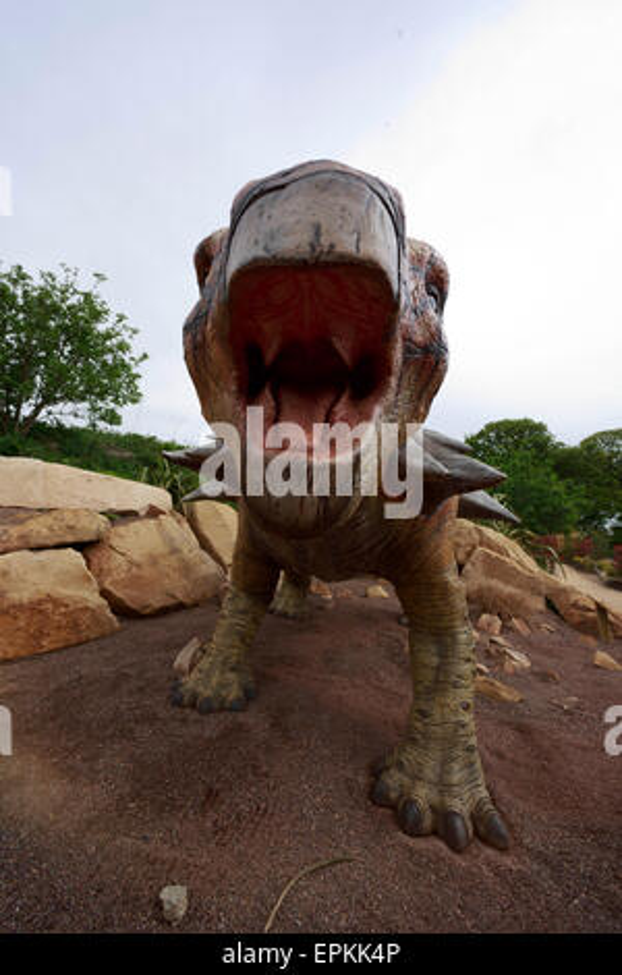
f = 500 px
What depth does the camera see the dinosaur statue at pixel (351, 366) at? Give it in cm. Answer in JSON.
Answer:
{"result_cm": 106.9}
What depth does the camera see point (349, 388) at? Give it in cm. Answer in JSON.
Answer:
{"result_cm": 106.7}
What depth does the camera see point (260, 476) at? Give it in cm. Answer in JSON.
Answer:
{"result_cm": 98.6}
What depth does the camera see point (361, 349) at? Give it in cm. Answer in JSON.
Answer:
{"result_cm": 105.4}
What depth does the camera see point (268, 297) at? Give it in cm. Answer in JSON.
Answer:
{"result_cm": 100.7}
Could you tell me how far apart point (260, 476) and the dinosaur statue at pixel (351, 366) really are? Give it in cm. Answer in JSON.
Answer:
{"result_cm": 31.5}
